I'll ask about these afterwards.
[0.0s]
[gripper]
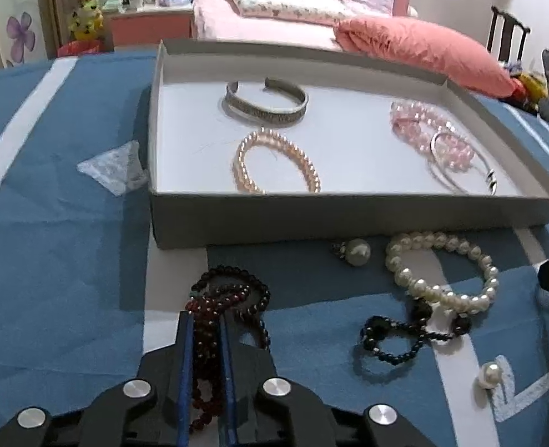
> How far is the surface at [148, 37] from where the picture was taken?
The surface at [148, 37] lies at roughly 62.2 inches from the camera.
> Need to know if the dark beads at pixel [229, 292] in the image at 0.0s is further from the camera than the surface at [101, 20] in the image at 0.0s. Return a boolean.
False
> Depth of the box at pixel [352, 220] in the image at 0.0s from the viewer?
Measured from the camera, the box at pixel [352, 220] in the image at 0.0s is 6.3 inches away.
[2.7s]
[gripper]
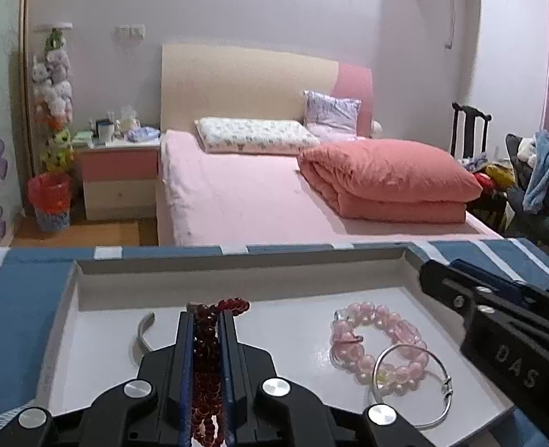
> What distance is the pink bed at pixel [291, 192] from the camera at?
The camera sees the pink bed at pixel [291, 192] at a depth of 54.9 inches.
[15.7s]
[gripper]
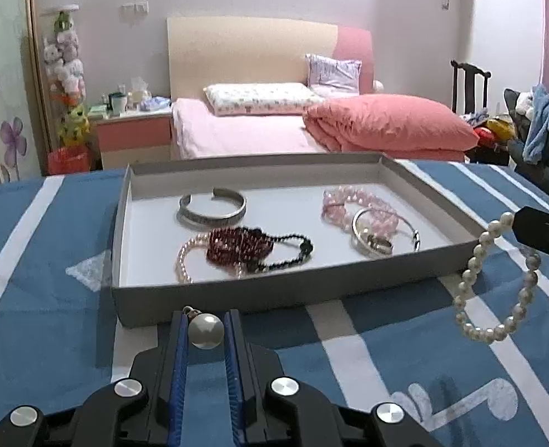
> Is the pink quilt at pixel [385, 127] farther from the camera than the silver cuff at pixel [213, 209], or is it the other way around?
Comparing the pink quilt at pixel [385, 127] with the silver cuff at pixel [213, 209], the object at greater depth is the pink quilt.
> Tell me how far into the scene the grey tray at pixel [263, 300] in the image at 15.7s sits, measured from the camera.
The grey tray at pixel [263, 300] in the image at 15.7s appears at a camera distance of 8.5 inches.
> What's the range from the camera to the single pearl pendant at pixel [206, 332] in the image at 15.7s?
The single pearl pendant at pixel [206, 332] in the image at 15.7s sits 4.5 inches from the camera.
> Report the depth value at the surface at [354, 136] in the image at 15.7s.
Seen from the camera, the surface at [354, 136] in the image at 15.7s lies at a depth of 49.2 inches.
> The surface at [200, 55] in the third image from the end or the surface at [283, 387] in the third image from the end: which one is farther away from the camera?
Of the surface at [200, 55] in the third image from the end and the surface at [283, 387] in the third image from the end, the camera is farther from the surface at [200, 55] in the third image from the end.
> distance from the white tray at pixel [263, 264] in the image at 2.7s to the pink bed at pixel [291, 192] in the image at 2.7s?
The real-world distance between the white tray at pixel [263, 264] in the image at 2.7s and the pink bed at pixel [291, 192] in the image at 2.7s is approximately 43.9 inches.
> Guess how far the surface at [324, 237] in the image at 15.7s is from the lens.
The distance from the camera to the surface at [324, 237] in the image at 15.7s comes out to 12.3 inches.
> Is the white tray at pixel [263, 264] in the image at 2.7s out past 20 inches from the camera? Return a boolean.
False
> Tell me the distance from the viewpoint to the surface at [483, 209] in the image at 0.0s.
Measured from the camera, the surface at [483, 209] in the image at 0.0s is 7.3 inches away.
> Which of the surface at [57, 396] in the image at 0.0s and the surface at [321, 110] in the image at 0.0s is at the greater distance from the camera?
Of the surface at [57, 396] in the image at 0.0s and the surface at [321, 110] in the image at 0.0s, the one farther from the camera is the surface at [321, 110] in the image at 0.0s.
